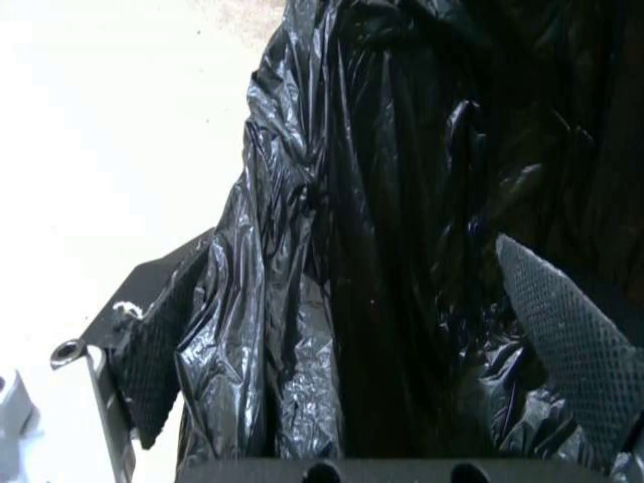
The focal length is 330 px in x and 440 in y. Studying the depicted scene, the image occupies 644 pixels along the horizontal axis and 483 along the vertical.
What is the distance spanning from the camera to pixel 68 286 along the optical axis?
0.352 metres

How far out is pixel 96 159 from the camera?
1.394ft

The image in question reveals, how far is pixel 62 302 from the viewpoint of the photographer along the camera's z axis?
345mm

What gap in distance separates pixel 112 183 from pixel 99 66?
19.8 cm

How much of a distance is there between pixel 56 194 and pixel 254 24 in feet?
1.039

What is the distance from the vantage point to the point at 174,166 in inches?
15.81

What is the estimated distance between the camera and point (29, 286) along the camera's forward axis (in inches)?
14.16

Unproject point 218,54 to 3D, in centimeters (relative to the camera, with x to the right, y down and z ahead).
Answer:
(-15.2, -20.8, 47.6)

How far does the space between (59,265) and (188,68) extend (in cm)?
25.5

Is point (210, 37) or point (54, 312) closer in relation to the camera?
point (54, 312)

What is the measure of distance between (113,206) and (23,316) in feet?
0.396

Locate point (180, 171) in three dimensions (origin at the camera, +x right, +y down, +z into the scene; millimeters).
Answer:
(-171, -67, 396)

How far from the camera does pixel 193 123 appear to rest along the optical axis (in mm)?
426

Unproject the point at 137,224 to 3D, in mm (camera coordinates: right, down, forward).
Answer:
(-210, -18, 373)

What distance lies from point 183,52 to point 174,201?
21.5 cm

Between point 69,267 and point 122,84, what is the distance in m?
0.230

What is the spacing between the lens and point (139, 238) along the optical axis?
1.194 ft

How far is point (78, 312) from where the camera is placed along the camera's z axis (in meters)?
0.337

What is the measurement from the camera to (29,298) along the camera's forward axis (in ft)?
1.158
